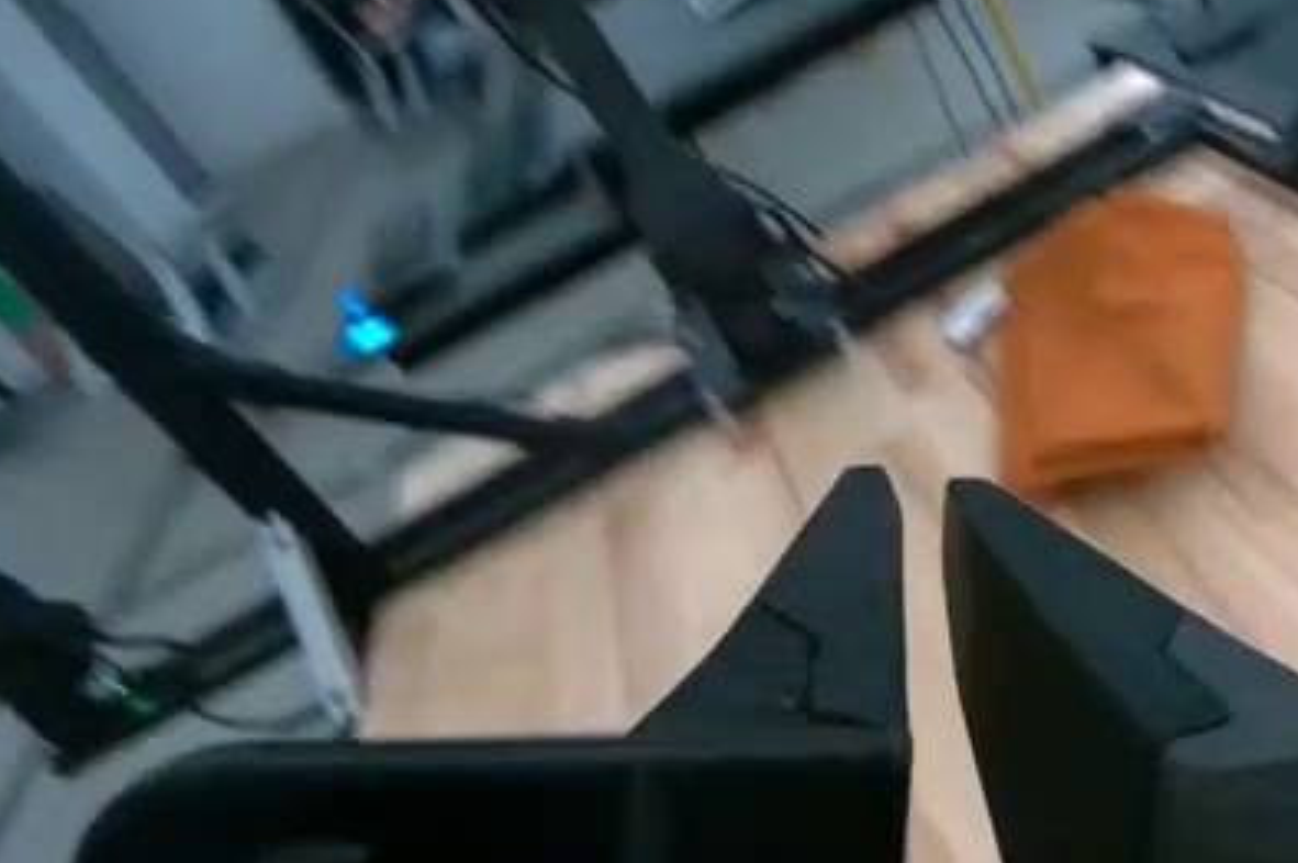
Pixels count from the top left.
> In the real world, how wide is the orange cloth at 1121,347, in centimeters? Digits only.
15.1
